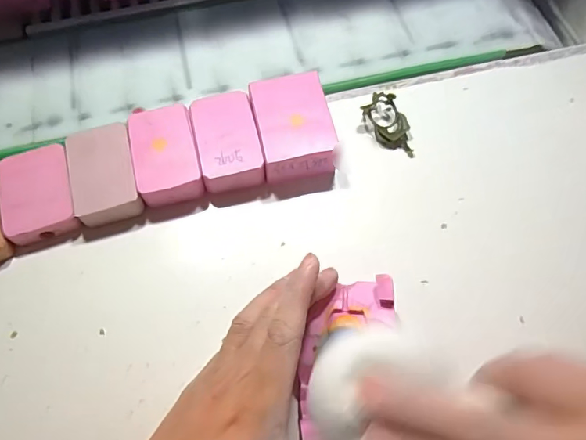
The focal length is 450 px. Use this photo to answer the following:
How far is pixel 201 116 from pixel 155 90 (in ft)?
0.202

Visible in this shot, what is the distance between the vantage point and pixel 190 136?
320 mm

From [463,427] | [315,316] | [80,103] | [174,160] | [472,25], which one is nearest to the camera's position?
[463,427]

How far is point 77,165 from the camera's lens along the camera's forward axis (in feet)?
1.023

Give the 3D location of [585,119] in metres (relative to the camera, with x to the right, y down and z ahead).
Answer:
(0.228, -0.079, 0.372)

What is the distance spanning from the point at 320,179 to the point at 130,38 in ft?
0.697

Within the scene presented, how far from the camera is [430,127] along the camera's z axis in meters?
0.362

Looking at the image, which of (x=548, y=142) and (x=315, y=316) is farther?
(x=548, y=142)

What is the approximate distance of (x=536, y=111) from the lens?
37.6cm

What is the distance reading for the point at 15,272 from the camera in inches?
11.85

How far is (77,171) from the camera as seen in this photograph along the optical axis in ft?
1.017

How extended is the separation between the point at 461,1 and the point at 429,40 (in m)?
0.059

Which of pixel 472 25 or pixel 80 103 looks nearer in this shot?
pixel 80 103

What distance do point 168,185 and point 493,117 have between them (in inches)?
10.31

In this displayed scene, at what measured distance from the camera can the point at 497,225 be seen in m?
0.332

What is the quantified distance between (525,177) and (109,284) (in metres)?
0.310

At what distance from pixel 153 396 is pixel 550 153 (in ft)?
1.084

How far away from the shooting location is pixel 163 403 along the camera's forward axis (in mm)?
270

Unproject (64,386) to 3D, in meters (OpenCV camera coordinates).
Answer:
(-0.145, 0.106, 0.273)

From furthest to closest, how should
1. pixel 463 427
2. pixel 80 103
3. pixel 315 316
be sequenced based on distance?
pixel 80 103, pixel 315 316, pixel 463 427

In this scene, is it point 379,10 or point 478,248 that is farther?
point 379,10

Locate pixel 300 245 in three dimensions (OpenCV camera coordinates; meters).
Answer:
(0.004, 0.018, 0.319)

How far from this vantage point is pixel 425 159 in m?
0.352
